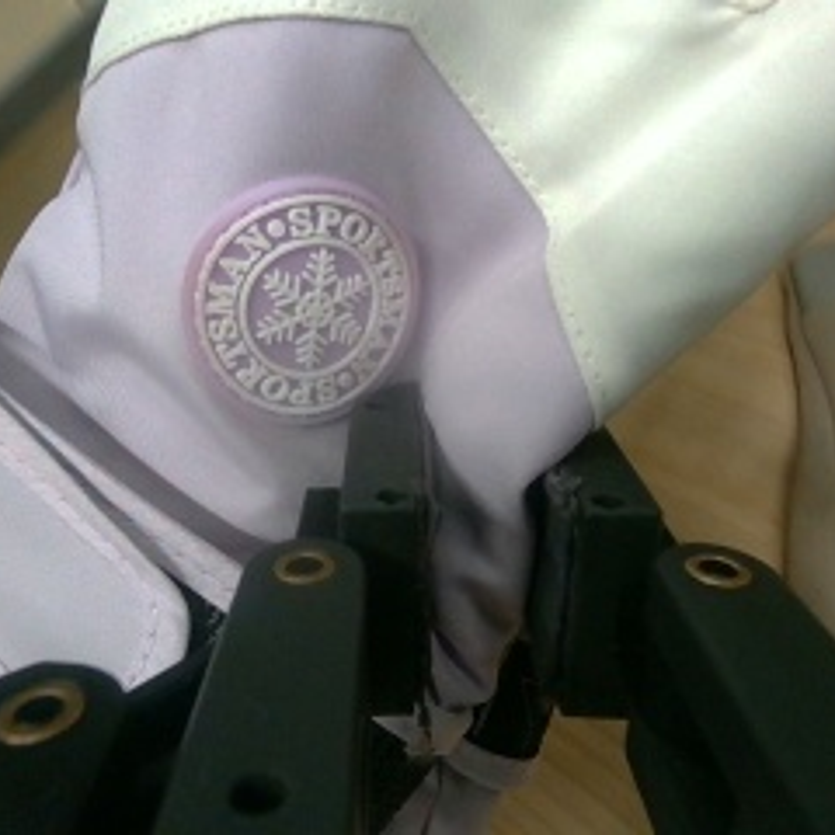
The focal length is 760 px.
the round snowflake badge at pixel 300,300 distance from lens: 9 cm
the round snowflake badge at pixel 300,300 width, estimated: 3 cm
